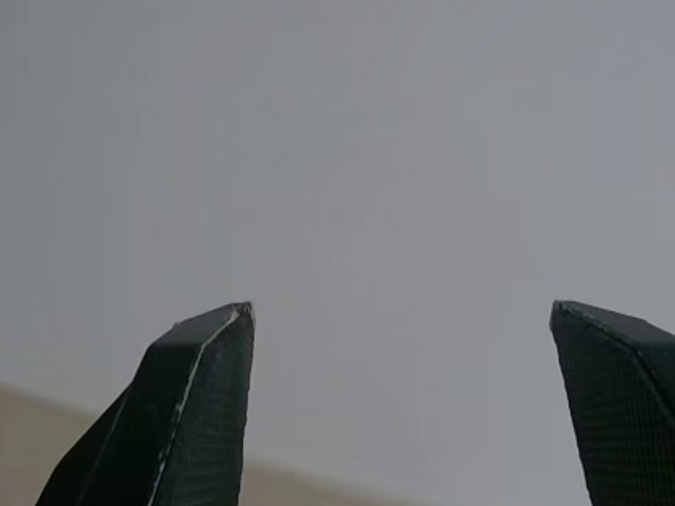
> What's the extra depth of the surface at (567, 364) beyond the surface at (134, 389)?
[1] 5.9 cm [2] 2.7 cm
[2]
> What distance separates the surface at (120, 458) from the camera?
[1] 2.1 cm [2] 3.6 cm [3] 1.2 cm [4] 6.2 cm
[4]
> From the surface at (134, 389), how far is the surface at (171, 487)?
1.3 cm
> Give me the depth of the surface at (205, 379).
[1] 4.6 cm [2] 2.8 cm [3] 7.5 cm
[3]
> Tell me how far into the scene the surface at (158, 463) sits, measured from the camera.
[1] 6.1 cm [2] 3.9 cm
[1]
